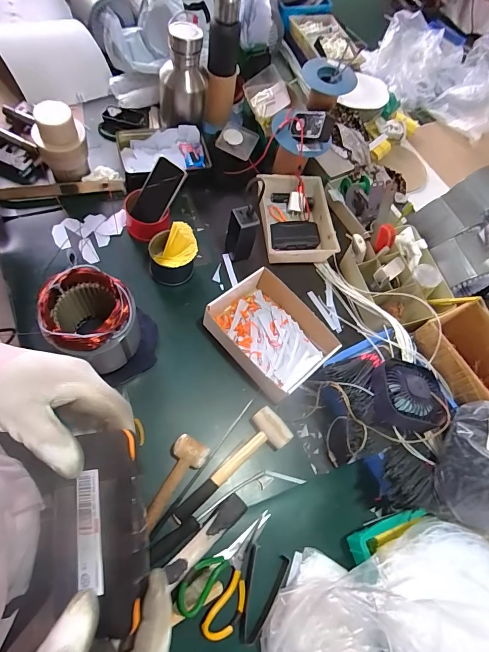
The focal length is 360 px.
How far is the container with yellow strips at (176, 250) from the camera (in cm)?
81.0
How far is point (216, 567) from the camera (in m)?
0.599
